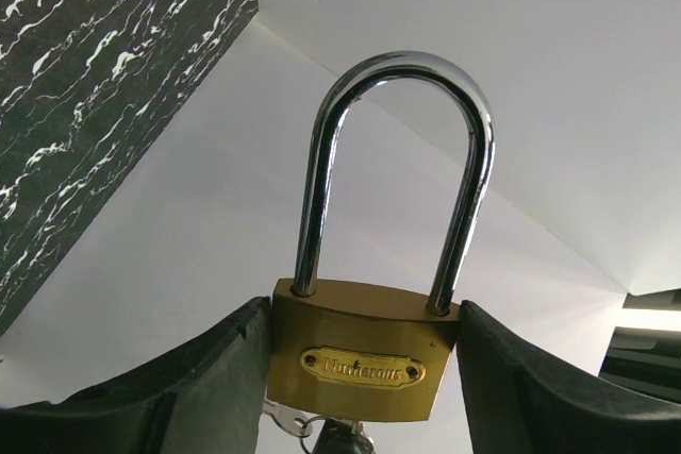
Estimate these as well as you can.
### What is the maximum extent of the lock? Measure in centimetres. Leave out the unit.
10

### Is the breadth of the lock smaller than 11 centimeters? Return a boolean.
True

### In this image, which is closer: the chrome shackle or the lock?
chrome shackle

